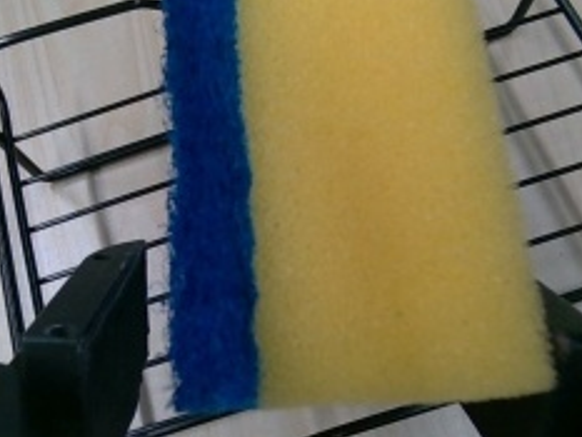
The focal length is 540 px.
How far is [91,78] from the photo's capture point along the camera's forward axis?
22.9cm

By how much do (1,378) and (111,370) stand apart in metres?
0.016

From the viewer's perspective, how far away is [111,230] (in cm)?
20.5

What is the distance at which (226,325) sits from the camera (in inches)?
2.03

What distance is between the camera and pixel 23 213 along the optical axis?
0.559 ft

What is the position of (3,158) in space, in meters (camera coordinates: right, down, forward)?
(-0.121, -0.025, 0.218)

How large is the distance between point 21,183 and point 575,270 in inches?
7.53

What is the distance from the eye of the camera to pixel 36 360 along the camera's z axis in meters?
0.065

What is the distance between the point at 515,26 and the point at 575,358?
190mm

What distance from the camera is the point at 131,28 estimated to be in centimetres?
23.7

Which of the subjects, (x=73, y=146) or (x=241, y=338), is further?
(x=73, y=146)

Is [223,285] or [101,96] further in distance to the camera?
[101,96]

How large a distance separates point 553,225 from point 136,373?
165 mm

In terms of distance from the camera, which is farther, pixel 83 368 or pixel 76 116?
pixel 76 116

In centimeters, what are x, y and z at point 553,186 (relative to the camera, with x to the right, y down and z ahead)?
(9.4, -1.2, 20.6)

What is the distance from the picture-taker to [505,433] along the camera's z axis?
79mm

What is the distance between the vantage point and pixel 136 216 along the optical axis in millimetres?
206
